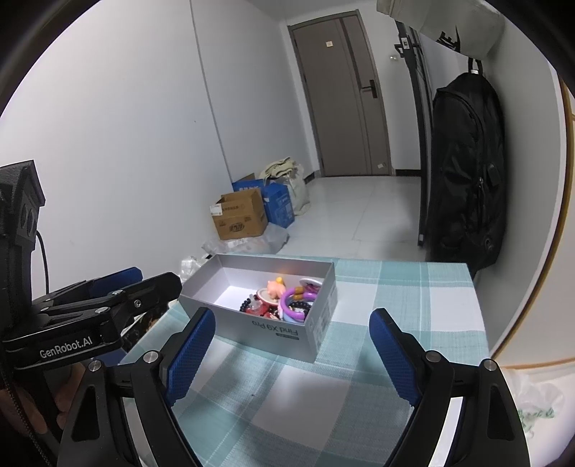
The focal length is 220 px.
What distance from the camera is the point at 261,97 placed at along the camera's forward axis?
1535 mm

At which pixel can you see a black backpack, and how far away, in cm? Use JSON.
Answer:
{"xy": [467, 176], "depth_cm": 29.2}

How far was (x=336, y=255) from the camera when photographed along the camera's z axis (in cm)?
112.0

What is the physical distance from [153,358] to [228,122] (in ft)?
5.07

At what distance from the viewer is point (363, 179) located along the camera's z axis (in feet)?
7.25

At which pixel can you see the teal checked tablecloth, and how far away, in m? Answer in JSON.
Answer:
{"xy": [395, 298], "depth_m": 0.256}

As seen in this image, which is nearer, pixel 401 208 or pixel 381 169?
pixel 401 208

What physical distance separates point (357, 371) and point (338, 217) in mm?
1386

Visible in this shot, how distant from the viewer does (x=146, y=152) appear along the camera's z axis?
814 millimetres

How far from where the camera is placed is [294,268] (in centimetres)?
27.6

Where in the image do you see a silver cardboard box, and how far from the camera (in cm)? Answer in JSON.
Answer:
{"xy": [273, 332], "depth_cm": 19.8}

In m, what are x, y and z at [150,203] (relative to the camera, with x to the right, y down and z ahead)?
(-0.686, -0.222, 0.885)

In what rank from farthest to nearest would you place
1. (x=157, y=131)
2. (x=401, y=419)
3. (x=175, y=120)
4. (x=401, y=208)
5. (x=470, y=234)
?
1. (x=401, y=208)
2. (x=175, y=120)
3. (x=157, y=131)
4. (x=470, y=234)
5. (x=401, y=419)

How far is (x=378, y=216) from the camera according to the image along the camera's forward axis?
1401 millimetres

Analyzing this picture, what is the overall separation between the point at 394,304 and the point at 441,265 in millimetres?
112

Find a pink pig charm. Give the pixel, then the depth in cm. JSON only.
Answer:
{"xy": [275, 287], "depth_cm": 27.9}

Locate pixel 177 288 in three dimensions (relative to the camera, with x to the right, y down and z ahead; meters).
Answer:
(-0.077, 0.026, 0.133)

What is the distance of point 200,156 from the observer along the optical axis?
3.656 ft

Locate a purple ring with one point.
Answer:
(293, 305)

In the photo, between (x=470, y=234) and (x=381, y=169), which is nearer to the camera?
(x=470, y=234)

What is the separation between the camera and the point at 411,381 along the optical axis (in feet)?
0.20

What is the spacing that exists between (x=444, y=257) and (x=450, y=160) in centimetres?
21.6
